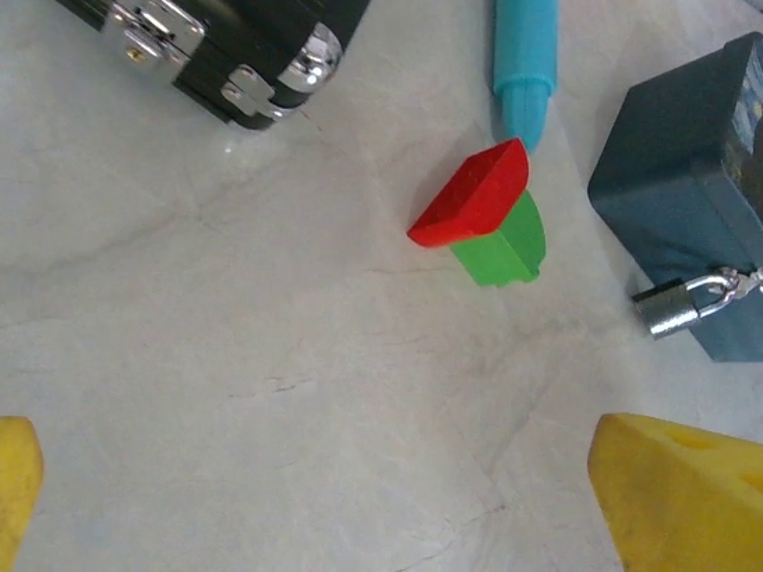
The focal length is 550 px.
Question: The padlock vs. the green block at (504, 257): which is closer to the gripper fingertips?
Answer: green block

Question: Pretend the robot grabs the padlock and brings it to the red block at (476, 201). Does the gripper carry it left or right in the frame?
Answer: left

Question: If the robot picked up the padlock and carried it over to the red block at (476, 201), would it move up or down in the image?
Answer: up

Question: Does 6.5 cm of forward motion undershoot the red block at (476, 201), in terms of where the gripper's fingertips end up?
Answer: yep

